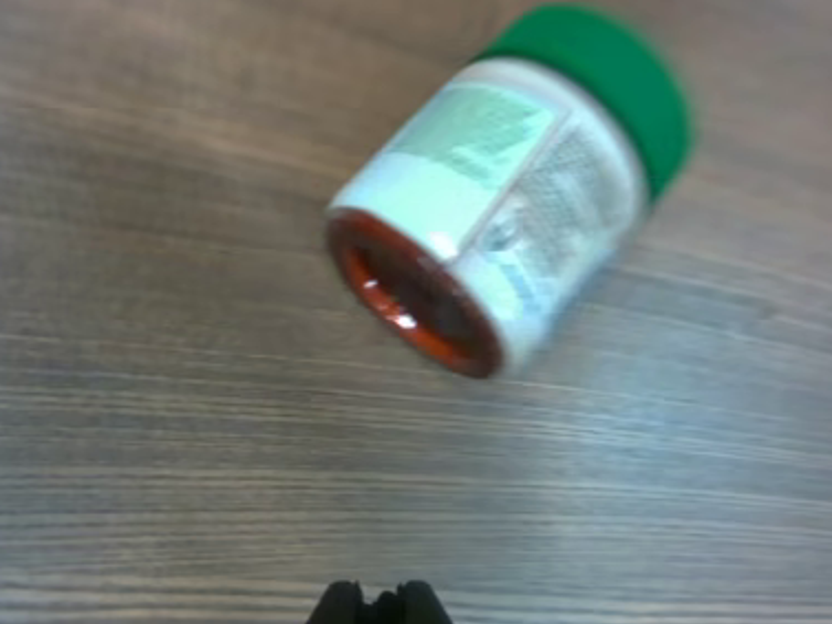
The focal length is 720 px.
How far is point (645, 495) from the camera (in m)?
0.27
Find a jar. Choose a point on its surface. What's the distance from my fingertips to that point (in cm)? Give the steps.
Where the fingertips would meet: at (375, 618), depth ≈ 9.5 cm
Jar: at (482, 217), depth ≈ 16.2 cm
Ahead = object depth - fingertip depth = 16.2 - 9.5 = 6.7 cm
Right of the fingertips ≈ 2.3 cm
Down from the fingertips ≈ -6.7 cm
Total distance = √(ahead² + right² + down²) = √(6.7² + 2.3² + (-6.7)²) = 9.8 cm
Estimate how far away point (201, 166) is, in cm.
20.1
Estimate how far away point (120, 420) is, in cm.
19.9
